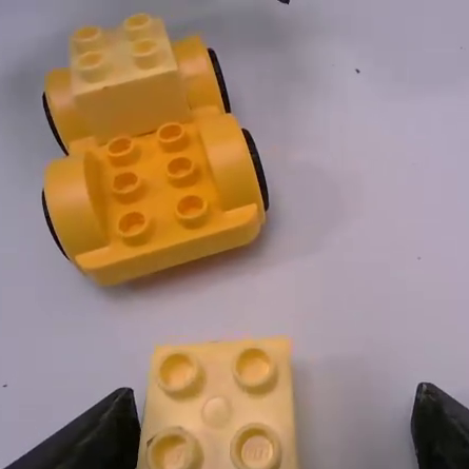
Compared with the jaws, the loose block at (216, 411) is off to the left.
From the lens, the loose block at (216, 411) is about 8 cm away.
